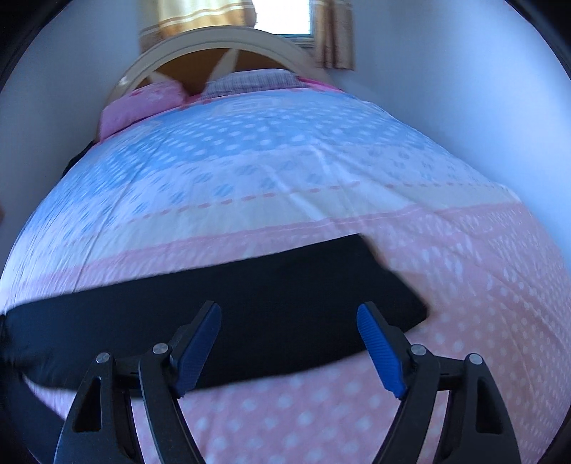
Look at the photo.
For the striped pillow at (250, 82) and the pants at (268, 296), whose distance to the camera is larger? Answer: The striped pillow
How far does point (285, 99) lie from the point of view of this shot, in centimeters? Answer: 77.8 centimeters
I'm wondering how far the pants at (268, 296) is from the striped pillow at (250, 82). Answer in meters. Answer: 1.317 meters
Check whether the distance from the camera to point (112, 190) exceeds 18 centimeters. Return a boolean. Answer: True
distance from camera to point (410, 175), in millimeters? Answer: 344 millimeters
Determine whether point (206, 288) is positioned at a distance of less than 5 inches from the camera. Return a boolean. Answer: False
